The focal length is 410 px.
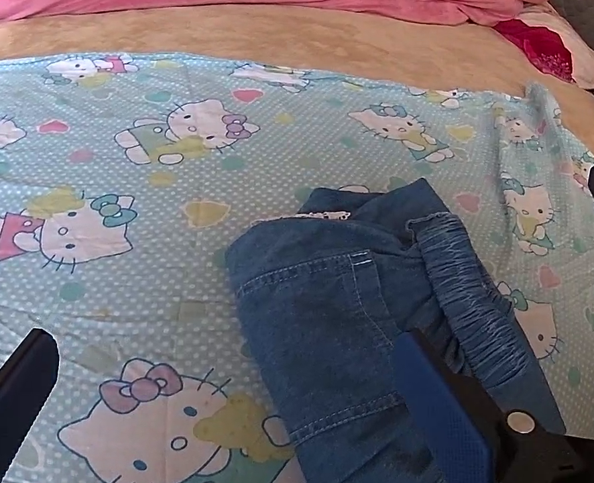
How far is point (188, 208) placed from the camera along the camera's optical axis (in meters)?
0.314

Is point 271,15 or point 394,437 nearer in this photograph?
point 394,437

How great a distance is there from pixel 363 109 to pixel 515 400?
360mm

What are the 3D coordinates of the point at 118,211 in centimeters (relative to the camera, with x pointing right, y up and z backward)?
(-13.8, 2.3, -29.8)

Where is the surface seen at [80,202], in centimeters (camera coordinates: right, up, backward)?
(-17.0, 3.0, -29.5)

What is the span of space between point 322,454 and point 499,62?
90.6 centimetres

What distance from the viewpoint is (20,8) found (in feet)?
1.671

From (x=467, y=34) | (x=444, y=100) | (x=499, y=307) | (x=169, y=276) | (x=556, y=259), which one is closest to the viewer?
(x=499, y=307)

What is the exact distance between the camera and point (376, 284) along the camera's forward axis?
0.241 meters

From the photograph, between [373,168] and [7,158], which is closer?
[7,158]

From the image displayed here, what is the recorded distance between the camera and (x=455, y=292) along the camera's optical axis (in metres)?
0.231

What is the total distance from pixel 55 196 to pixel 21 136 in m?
0.102

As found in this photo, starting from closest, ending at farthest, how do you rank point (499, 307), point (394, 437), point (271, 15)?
point (394, 437) < point (499, 307) < point (271, 15)

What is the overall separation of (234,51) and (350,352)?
1.501ft

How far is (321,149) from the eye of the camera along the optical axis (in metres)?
0.398

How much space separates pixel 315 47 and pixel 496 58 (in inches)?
20.53

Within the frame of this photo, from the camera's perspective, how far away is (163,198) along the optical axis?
317 mm

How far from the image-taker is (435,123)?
1.641 feet

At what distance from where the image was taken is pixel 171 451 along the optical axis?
193mm

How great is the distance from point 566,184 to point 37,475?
1.967 ft

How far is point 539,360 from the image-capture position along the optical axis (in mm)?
273

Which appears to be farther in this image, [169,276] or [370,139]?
[370,139]

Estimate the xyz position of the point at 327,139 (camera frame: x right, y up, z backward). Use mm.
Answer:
(33, 103, -413)
